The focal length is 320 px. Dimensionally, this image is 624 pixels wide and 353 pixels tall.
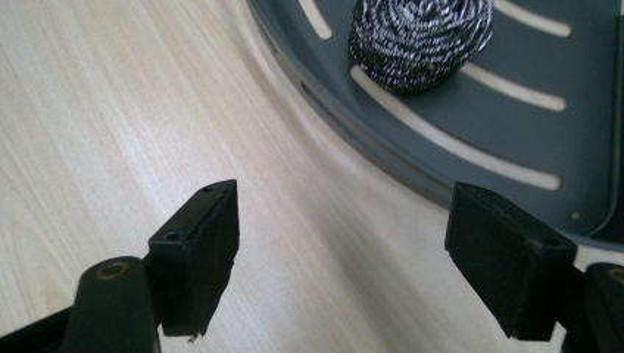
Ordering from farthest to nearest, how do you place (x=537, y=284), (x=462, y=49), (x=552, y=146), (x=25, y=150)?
(x=25, y=150) → (x=552, y=146) → (x=462, y=49) → (x=537, y=284)

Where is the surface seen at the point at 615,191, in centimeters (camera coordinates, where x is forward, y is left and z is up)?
(15.1, -14.5, -0.8)

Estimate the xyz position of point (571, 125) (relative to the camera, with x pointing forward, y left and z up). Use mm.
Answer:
(158, -129, 25)

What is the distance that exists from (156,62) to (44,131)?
7.4 cm

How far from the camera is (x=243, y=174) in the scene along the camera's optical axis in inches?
6.60

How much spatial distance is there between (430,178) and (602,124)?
9.5 centimetres

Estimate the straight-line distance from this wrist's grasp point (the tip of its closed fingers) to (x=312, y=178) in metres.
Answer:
0.053

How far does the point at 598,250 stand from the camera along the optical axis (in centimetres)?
14.9

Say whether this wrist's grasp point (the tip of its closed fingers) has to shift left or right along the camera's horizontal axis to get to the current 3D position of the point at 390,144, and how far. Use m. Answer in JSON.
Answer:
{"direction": "right", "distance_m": 0.027}

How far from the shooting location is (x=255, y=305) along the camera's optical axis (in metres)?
0.159

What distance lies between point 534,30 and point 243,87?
157 millimetres

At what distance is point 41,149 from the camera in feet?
0.581

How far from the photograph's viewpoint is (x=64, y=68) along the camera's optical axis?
7.21 inches

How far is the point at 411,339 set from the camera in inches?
5.96

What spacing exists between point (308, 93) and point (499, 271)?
0.380 feet

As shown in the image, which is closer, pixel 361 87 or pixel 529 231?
pixel 529 231

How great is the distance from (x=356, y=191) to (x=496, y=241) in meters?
0.090

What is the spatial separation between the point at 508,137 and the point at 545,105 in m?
0.025

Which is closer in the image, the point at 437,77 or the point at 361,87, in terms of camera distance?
the point at 437,77

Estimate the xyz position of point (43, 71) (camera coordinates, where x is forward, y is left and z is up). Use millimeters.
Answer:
(184, 155, 61)

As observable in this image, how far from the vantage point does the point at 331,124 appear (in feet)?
0.530

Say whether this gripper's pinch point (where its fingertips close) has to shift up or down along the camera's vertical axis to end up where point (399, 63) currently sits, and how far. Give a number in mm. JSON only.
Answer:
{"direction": "up", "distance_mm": 55}

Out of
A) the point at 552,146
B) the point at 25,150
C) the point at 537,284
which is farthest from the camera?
the point at 25,150

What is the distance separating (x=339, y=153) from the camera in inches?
6.52

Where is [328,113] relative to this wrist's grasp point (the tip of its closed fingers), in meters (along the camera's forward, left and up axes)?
(0.044, 0.000, 0.037)

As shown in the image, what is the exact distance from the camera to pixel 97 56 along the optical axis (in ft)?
0.599

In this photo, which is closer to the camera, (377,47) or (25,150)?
(377,47)
